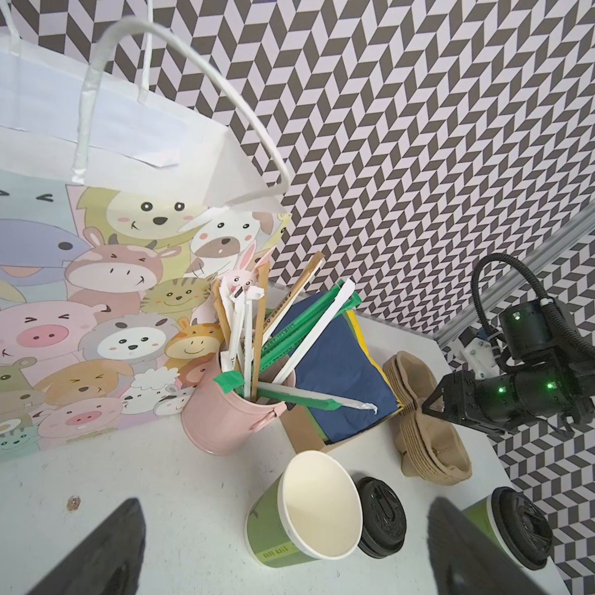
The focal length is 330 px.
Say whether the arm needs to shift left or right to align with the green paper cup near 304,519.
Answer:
Right.
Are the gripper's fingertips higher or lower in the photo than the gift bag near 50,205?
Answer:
Lower.
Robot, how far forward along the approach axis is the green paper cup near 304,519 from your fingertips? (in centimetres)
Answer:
About 14.8 cm.
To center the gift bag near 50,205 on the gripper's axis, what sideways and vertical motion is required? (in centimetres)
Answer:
9.8 cm left, 6.4 cm up.
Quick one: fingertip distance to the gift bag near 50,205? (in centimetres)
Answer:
About 14.7 cm.
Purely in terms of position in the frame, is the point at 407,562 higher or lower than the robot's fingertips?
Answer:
Lower.
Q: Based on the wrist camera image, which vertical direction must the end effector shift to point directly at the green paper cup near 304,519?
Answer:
Down.
